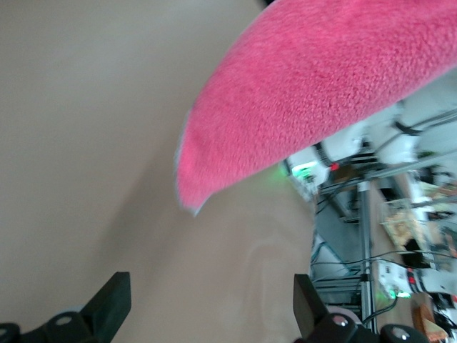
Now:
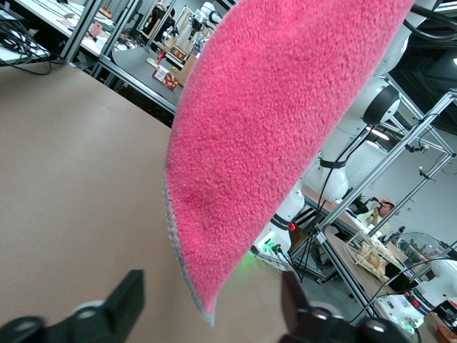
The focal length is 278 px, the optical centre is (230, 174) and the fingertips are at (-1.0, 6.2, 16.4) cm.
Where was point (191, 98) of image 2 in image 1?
[227, 61]
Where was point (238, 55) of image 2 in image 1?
[279, 39]
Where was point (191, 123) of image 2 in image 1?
[217, 83]
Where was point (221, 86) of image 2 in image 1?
[252, 62]
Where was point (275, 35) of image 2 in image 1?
[319, 34]
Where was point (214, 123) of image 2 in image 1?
[232, 93]
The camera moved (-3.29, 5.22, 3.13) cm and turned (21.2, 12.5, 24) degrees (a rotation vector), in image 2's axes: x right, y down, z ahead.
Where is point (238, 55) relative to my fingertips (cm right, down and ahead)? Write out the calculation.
In image 1: (279, 39)
Lens distortion: small
Without the rotation = (279, 39) rotated by (-21.2, -12.5, -24) degrees = (184, 153)
Disparity in y = 153 − 55 = 98 px
Pixels from centre = 153 − 174 = -21 px
Depth = (focal length × move down − pixels from centre × move ahead) ÷ disparity = (278 × 5.22 − (-21) × 3.13) ÷ 98 = (1451.16 − (-65.73)) ÷ 98 = 1516.89 ÷ 98 = 15.5 cm
Right of the camera = (x − centre x) × depth ÷ focal length = (238 − 230) × 15.5 ÷ 278 = 0.4 cm
Down from the camera = (y − centre y) × depth ÷ focal length = (55 − 174) × 15.5 ÷ 278 = -6.6 cm
From the fingertips = (right, down, depth) − fingertips = (0.4, -6.6, 15.5) − (-1.0, 6.2, 16.4) = (1.4, -12.8, -0.9) cm
Between the fingers? no
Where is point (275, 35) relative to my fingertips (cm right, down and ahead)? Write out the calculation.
In image 1: (319, 34)
Lens distortion: small
Without the rotation = (319, 34) rotated by (-21.2, -12.5, -24) degrees = (215, 138)
Disparity in y = 138 − 35 = 103 px
Pixels from centre = 138 − 174 = -36 px
Depth = (focal length × move down − pixels from centre × move ahead) ÷ disparity = (278 × 5.22 − (-36) × 3.13) ÷ 103 = (1451.16 − (-112.68)) ÷ 103 = 1563.84 ÷ 103 = 15.2 cm
Right of the camera = (x − centre x) × depth ÷ focal length = (275 − 230) × 15.2 ÷ 278 = 2.5 cm
Down from the camera = (y − centre y) × depth ÷ focal length = (35 − 174) × 15.2 ÷ 278 = -7.6 cm
From the fingertips = (right, down, depth) − fingertips = (2.5, -7.6, 15.2) − (-1.0, 6.2, 16.4) = (3.5, -13.8, -1.2) cm
Between the fingers? no
